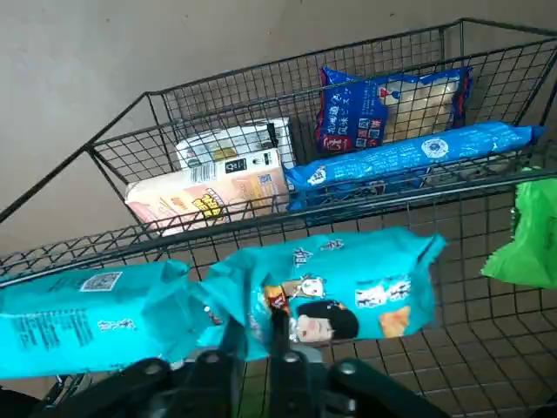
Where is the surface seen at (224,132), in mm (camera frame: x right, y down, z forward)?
(-75, -105, 457)

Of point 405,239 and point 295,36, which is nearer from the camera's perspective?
point 405,239

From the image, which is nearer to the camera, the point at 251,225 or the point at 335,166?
the point at 251,225

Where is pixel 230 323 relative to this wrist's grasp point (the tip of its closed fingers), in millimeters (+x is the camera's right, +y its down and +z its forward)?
(-11, -9, -19)

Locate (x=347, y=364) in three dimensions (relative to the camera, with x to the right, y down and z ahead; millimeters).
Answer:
(21, 47, 102)

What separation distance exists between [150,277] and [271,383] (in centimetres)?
9.7

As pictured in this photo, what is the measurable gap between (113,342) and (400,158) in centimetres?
26.3

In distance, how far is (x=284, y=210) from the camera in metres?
0.360

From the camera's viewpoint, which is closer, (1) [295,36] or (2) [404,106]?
(2) [404,106]

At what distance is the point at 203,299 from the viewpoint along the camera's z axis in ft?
0.530

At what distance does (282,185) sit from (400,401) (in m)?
0.255

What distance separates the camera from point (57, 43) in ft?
1.548

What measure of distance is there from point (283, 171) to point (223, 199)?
2.63 inches

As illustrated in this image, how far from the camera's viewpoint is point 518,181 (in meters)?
0.128

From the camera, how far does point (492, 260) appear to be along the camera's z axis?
154 millimetres

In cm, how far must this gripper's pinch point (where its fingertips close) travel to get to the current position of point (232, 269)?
3.0

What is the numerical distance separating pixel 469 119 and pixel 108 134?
53.7cm

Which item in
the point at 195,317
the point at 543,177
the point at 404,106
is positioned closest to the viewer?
the point at 543,177

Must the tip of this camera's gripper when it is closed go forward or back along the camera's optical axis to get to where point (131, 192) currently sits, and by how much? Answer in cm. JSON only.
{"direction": "forward", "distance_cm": 17.3}

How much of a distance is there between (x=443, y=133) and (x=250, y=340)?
0.267 metres

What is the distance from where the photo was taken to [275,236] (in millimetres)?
471

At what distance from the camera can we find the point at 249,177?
0.317m

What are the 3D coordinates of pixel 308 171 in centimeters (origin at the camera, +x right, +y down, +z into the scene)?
(2.8, -3.8, 32.2)

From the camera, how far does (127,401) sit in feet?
0.301

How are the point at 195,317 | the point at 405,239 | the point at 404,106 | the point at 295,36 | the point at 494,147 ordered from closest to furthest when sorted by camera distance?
the point at 405,239, the point at 195,317, the point at 494,147, the point at 404,106, the point at 295,36

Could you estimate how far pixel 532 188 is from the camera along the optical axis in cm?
13.1

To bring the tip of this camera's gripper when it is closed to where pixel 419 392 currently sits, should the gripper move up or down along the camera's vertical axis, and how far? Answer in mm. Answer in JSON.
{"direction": "down", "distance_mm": 233}
